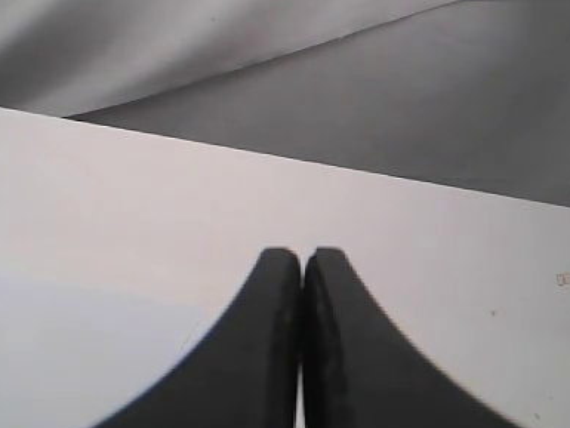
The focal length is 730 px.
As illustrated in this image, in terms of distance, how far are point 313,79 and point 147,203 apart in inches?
16.14

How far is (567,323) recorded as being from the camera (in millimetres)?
512

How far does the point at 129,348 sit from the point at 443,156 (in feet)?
2.017

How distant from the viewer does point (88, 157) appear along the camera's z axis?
720mm

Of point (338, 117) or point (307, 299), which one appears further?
point (338, 117)

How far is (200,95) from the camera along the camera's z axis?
1.045 m

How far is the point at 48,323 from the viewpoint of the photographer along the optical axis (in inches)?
19.09

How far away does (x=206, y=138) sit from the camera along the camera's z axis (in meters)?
1.079

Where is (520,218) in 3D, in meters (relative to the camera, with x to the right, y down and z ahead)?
(0.206, 0.003, 0.644)

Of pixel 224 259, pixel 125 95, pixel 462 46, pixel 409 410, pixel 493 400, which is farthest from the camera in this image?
pixel 125 95

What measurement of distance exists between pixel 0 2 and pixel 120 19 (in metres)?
0.196

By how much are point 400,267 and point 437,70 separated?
1.414ft

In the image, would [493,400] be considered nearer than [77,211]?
Yes

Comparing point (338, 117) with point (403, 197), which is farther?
point (338, 117)

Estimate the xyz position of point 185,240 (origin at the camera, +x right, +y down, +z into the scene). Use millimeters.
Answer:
(-79, 21, 586)

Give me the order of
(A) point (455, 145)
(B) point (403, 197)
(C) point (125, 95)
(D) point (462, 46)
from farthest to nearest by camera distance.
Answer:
(C) point (125, 95) > (A) point (455, 145) > (D) point (462, 46) > (B) point (403, 197)

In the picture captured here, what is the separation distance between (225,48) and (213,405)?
0.951m

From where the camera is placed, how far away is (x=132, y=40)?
1033 mm

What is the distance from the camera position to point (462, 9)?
87.1cm

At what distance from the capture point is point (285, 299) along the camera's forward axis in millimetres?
98

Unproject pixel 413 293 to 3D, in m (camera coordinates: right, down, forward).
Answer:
(0.093, 0.057, 0.534)

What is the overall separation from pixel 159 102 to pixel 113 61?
0.297 ft

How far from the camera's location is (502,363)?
471mm
